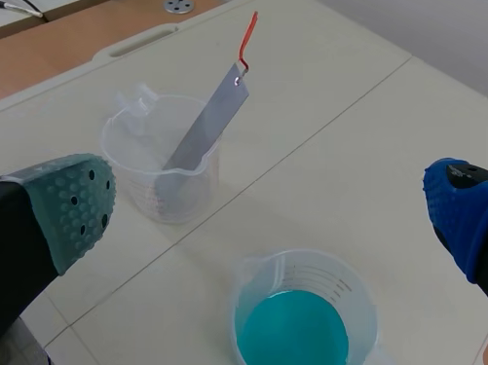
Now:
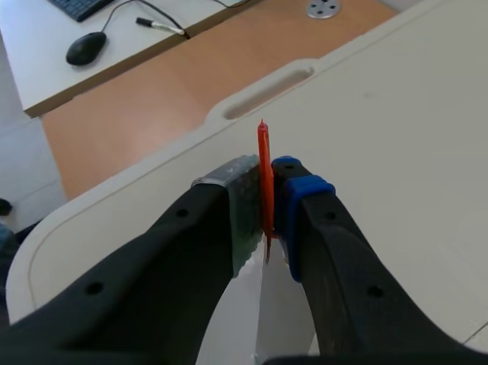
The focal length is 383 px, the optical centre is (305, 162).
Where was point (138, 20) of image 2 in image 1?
out of view
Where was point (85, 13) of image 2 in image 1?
out of view
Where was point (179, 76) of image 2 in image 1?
[41, 53]
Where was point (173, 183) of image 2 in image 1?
[71, 95]
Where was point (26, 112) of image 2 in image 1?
out of view
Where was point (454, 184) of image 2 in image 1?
[272, 91]
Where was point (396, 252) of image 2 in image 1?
[237, 125]
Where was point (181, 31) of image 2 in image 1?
[39, 14]
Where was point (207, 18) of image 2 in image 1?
[67, 4]
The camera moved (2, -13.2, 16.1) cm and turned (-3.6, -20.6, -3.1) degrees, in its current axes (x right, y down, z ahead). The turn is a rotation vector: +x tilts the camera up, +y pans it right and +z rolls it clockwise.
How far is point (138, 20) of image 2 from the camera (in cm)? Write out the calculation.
Same point in image 1: out of view, so can't triangulate
Depth ≈ 83.6 cm
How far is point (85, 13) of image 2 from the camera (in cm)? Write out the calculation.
Same point in image 1: out of view, so can't triangulate
Depth ≈ 87.8 cm
